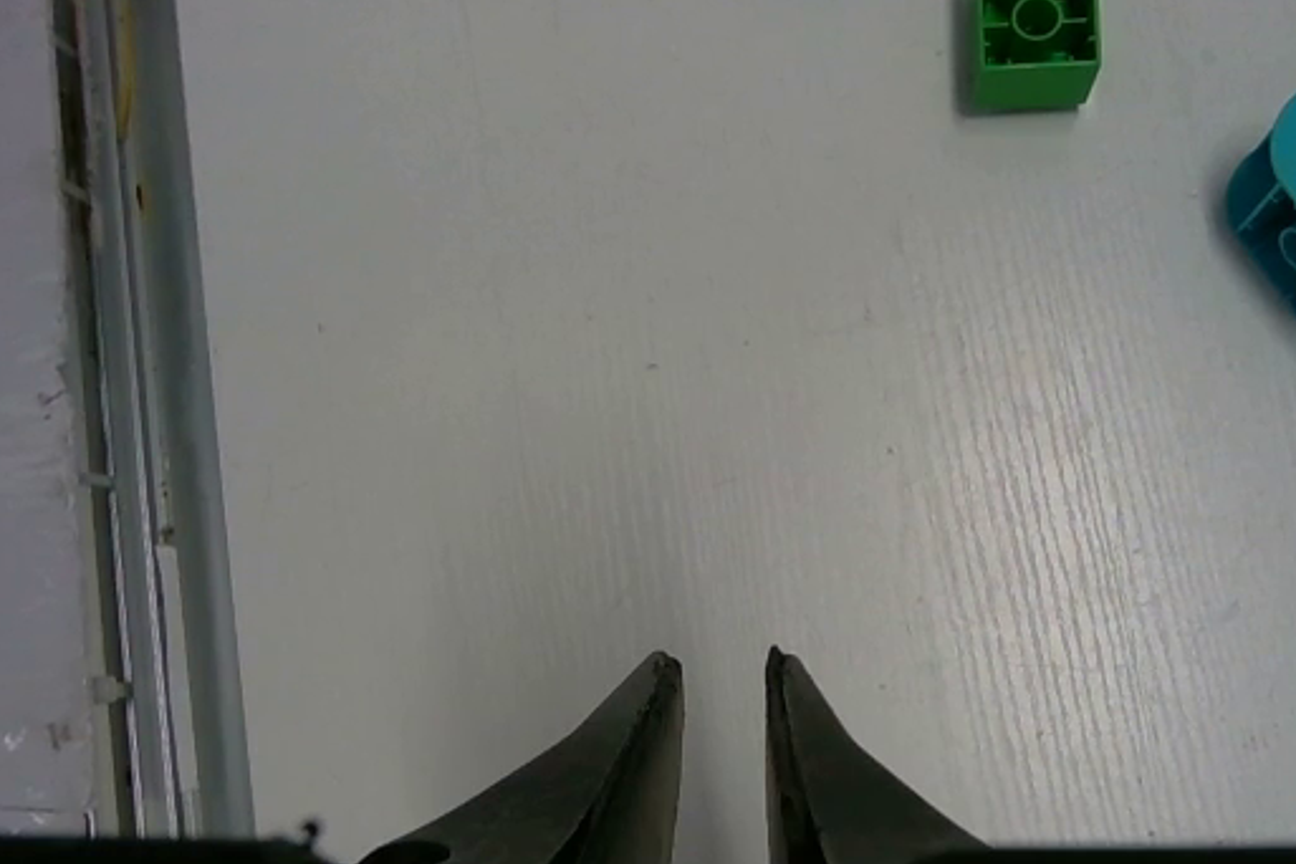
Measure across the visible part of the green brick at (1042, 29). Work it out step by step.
Real span ≈ 3.3 cm
Edge pixels: (976, 29), (1097, 29)
Span in pixels = 1097 − 976 = 121 px
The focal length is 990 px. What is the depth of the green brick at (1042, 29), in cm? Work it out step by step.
Distance from the camera = focal length × real span ÷ span in pixels = 990 × 3.3 ÷ 121 = 27.0 cm
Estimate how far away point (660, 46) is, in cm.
29.4
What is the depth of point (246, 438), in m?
0.294
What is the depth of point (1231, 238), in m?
0.272
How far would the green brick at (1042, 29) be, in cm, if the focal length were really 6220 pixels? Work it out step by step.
Distance from the camera = focal length × real span ÷ span in pixels = 6220 × 3.3 ÷ 121 = 169.6 cm
